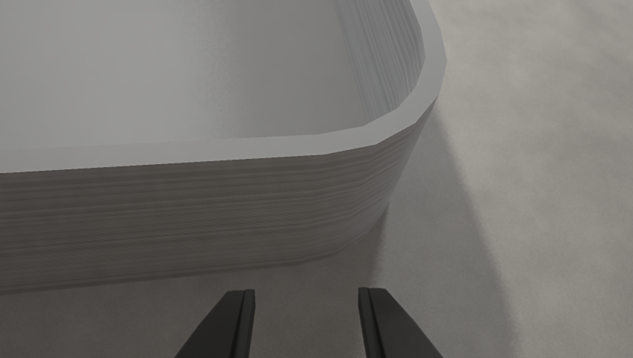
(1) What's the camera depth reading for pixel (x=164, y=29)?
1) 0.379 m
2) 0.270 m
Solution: 2
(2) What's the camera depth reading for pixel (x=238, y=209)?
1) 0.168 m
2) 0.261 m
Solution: 1
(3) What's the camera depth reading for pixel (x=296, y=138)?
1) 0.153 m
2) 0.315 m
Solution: 1
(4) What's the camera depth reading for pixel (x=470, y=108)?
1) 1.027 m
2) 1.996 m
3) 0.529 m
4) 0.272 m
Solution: 4
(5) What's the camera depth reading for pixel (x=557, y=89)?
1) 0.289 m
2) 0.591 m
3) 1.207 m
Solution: 1
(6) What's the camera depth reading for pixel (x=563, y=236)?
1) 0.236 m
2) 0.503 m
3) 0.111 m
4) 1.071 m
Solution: 1
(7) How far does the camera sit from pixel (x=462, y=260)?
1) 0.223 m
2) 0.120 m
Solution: 1
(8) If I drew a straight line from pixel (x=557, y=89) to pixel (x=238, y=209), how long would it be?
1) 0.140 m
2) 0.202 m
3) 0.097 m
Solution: 2
